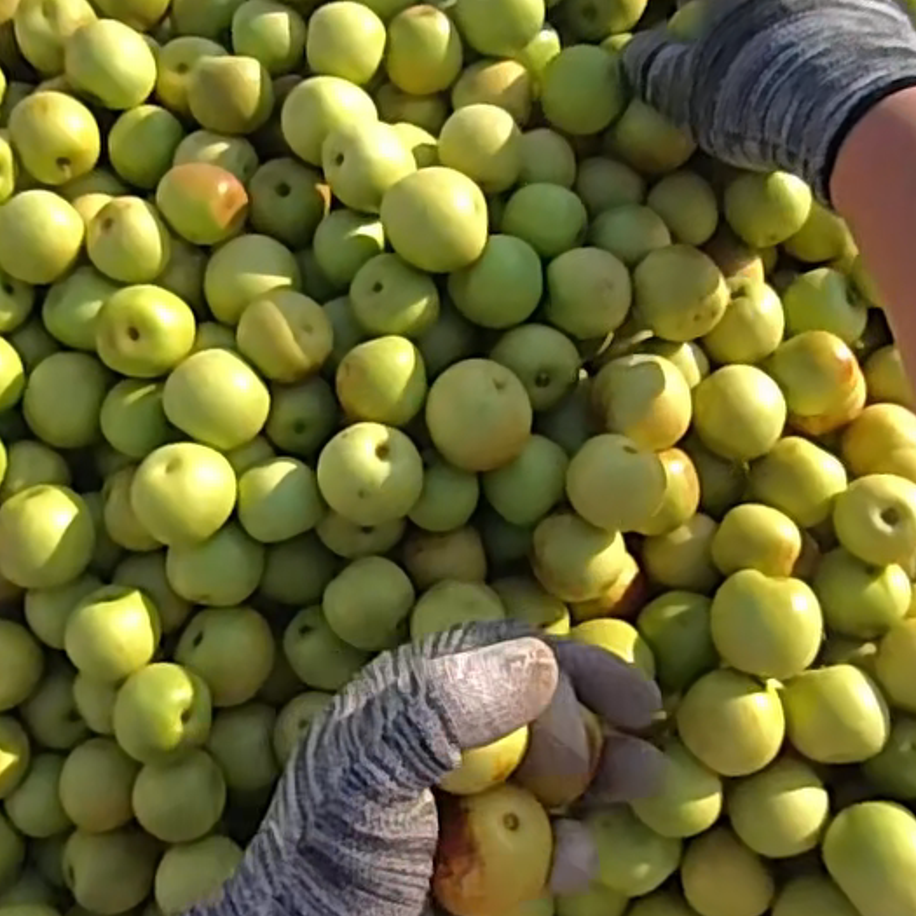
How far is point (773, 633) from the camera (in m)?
0.328
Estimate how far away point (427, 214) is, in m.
0.334
